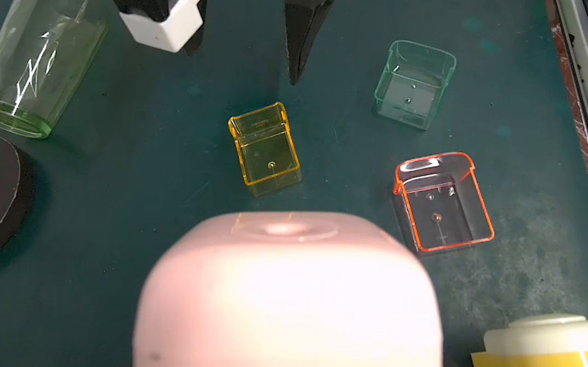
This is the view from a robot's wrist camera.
Query: Give the depth of the spot at [48, 282] relative to the camera. A rough figure will do. Say it as you would aloud.
Result: Thirty-one centimetres.
Query: Estimate the camera's range to the spot at [6, 195]. A rough figure will do. Say it as you would aloud.
Result: Thirty-two centimetres.
Query: Estimate the camera's range to the spot at [139, 187]. A rough figure will do. Say it as you would aloud.
Result: Thirty-three centimetres.
Query: Between the spot at [426, 149] and the spot at [106, 72], what's closest to the camera?
Result: The spot at [426, 149].
Query: What's the range from the camera to the spot at [493, 24]? A rough figure will do. Say it as you would aloud.
Result: Thirty-four centimetres.
